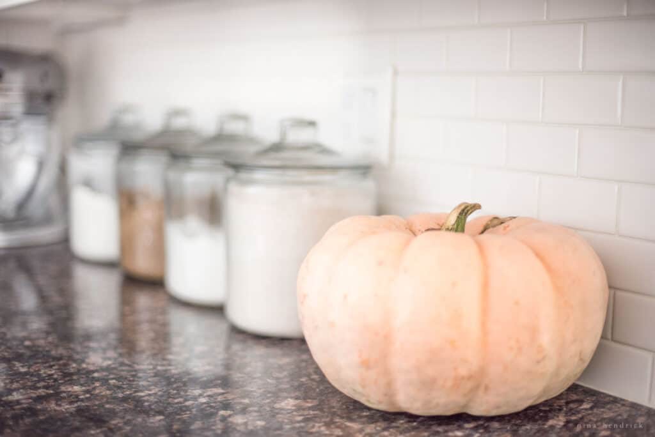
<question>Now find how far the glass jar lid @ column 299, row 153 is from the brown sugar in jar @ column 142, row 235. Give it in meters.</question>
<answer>Just about 0.358 meters.</answer>
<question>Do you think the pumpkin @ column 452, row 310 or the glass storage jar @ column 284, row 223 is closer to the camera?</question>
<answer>The pumpkin is nearer the lens.</answer>
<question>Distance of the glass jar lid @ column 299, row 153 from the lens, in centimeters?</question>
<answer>Somewhere near 141.5 centimeters.</answer>
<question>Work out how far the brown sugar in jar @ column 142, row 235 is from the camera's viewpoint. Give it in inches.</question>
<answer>About 65.6 inches from the camera.</answer>
